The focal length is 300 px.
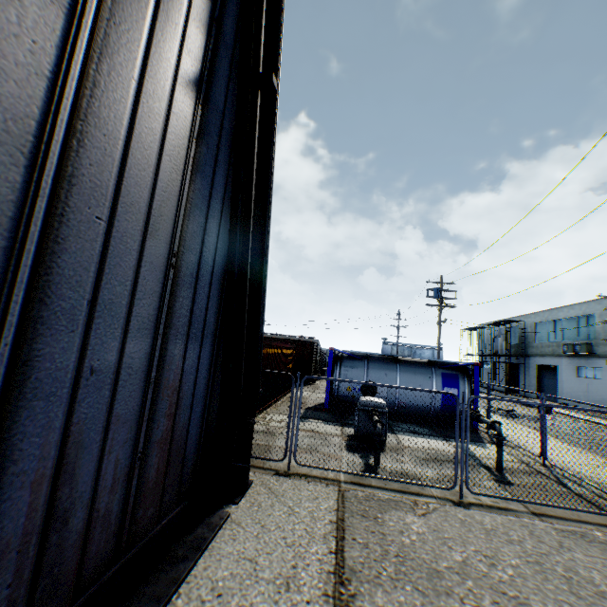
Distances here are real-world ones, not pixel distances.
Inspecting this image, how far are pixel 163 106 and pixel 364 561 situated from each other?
5027mm

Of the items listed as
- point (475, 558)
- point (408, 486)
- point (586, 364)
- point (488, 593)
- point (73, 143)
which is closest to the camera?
point (73, 143)

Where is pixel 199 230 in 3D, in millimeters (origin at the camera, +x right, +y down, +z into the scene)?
(-1153, -805, 3369)

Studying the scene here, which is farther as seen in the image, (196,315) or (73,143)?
(196,315)

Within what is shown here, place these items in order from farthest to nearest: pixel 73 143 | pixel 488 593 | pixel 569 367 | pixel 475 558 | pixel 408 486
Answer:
pixel 569 367 > pixel 408 486 > pixel 475 558 > pixel 488 593 > pixel 73 143

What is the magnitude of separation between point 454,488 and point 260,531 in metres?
5.32

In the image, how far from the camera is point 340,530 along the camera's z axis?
3.97 meters

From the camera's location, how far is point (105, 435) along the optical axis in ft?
7.39

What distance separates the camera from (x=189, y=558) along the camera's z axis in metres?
3.12

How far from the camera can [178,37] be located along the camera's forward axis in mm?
2711

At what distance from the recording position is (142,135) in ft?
7.77

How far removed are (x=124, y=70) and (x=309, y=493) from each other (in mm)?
5630

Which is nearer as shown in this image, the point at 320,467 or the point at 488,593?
the point at 488,593

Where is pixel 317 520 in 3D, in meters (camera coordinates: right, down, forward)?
(0.19, 2.97, 4.16)

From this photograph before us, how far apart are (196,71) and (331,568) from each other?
5.35 metres

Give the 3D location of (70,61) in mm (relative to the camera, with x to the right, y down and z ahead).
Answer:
(-1339, -1393, 1745)

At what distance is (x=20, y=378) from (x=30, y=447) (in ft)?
1.36

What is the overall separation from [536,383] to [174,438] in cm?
4318

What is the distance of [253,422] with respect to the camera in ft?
15.7

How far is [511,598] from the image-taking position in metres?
3.10

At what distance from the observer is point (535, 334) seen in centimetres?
3578

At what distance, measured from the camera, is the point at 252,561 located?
323cm
